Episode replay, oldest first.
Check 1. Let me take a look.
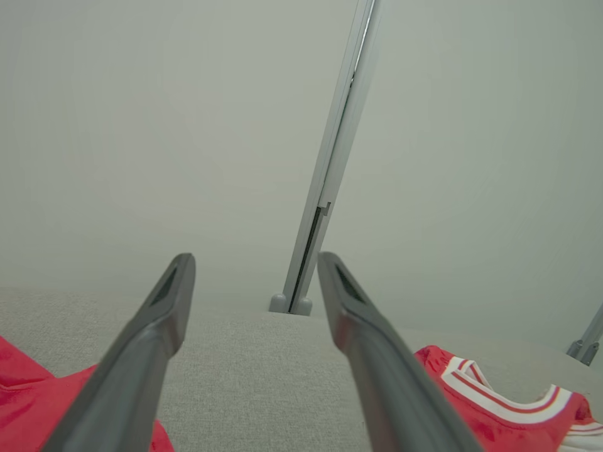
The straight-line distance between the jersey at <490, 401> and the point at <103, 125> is 73.6 cm.
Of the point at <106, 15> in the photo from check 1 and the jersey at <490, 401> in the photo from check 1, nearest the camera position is the jersey at <490, 401> in the photo from check 1.
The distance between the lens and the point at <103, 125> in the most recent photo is 58.1 cm.
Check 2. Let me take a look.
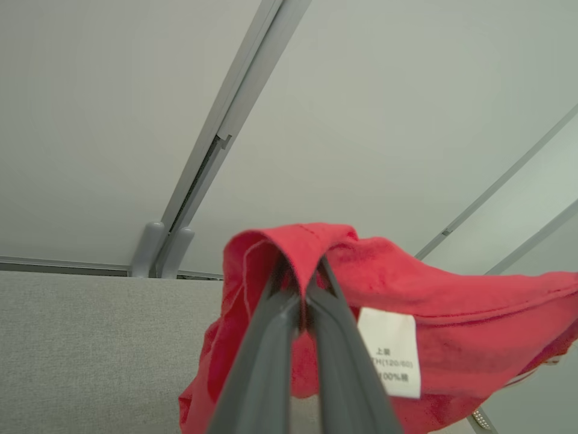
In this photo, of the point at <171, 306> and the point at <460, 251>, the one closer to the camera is the point at <171, 306>.
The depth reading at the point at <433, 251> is 119.6 cm.
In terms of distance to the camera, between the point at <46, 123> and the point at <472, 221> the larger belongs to the point at <472, 221>.
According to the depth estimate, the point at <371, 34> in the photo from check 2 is 56.9 cm from the camera.
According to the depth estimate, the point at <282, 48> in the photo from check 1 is 63.4 cm from the camera.
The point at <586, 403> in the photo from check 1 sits 29.0 cm from the camera.
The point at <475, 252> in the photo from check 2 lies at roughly 108.6 cm from the camera.
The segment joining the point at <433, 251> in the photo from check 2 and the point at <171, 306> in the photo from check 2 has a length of 110.5 cm.
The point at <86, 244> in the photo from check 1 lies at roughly 63.4 cm from the camera.
